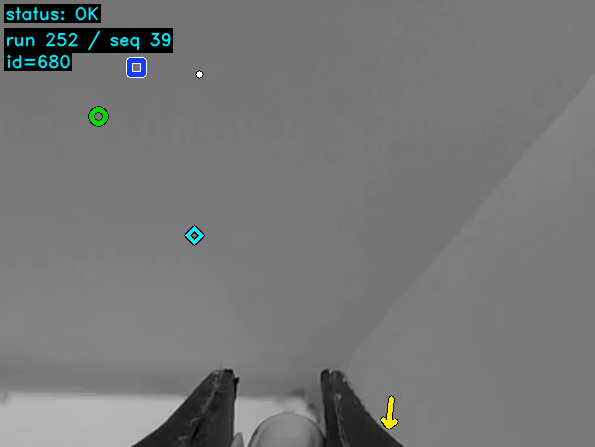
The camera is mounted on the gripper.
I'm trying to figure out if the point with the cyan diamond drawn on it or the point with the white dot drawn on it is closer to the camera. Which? The point with the white dot drawn on it.
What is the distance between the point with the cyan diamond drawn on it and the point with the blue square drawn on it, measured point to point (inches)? 7.9 in.
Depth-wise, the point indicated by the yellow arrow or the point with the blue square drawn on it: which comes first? The point with the blue square drawn on it.
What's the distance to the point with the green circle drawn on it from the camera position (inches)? 20.8 in.
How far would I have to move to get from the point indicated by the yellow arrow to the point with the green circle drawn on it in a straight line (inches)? 24.2 in.
